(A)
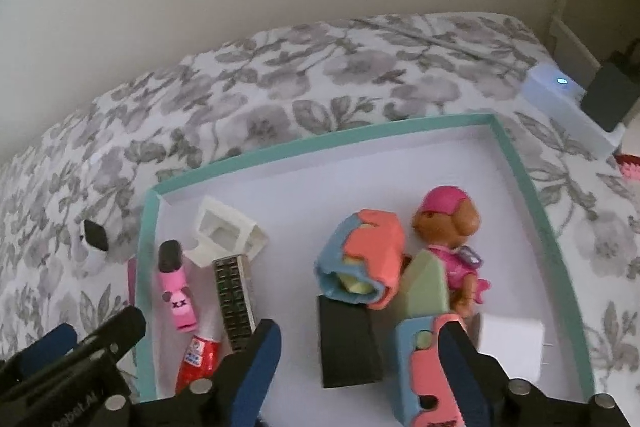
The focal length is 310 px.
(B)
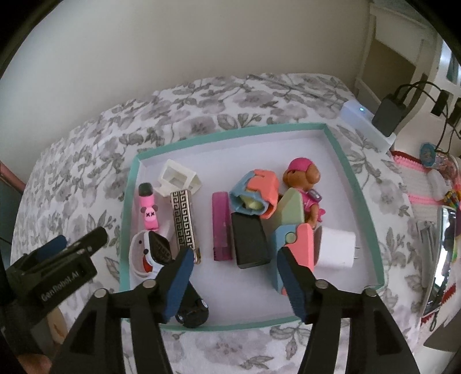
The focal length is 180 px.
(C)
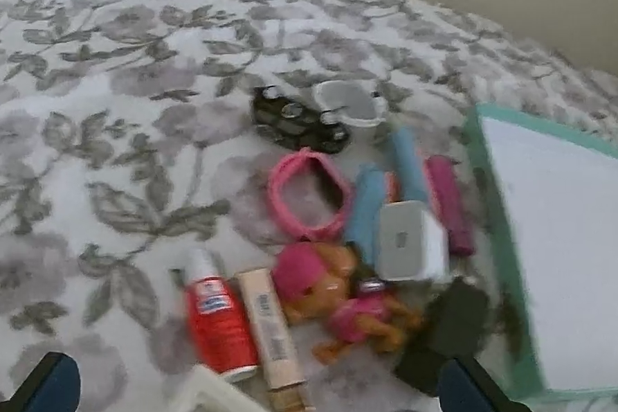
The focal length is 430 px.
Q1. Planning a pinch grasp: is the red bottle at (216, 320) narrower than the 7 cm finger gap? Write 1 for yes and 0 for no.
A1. 1

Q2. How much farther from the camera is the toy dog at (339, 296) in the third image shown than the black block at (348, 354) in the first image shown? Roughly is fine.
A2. 6 cm

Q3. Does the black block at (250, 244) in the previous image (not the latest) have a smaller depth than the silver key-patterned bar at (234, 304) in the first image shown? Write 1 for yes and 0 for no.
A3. 1

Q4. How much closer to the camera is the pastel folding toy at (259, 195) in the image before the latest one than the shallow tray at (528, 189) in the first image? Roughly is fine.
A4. 4 cm

